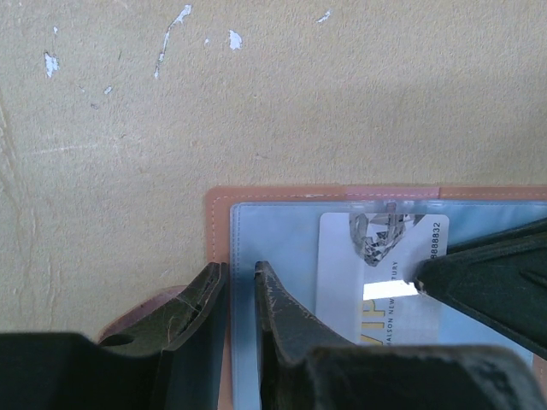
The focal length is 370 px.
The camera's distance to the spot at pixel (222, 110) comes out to 14.7 centimeters.
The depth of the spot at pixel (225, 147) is 15.0 centimeters.
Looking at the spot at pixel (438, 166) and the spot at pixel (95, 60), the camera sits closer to the spot at pixel (95, 60).
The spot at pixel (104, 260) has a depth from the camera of 15.1 centimeters.
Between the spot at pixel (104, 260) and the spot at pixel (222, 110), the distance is 7.9 centimeters.
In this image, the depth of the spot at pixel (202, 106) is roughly 14.6 centimeters.
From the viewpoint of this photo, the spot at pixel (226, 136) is 14.9 centimeters away.
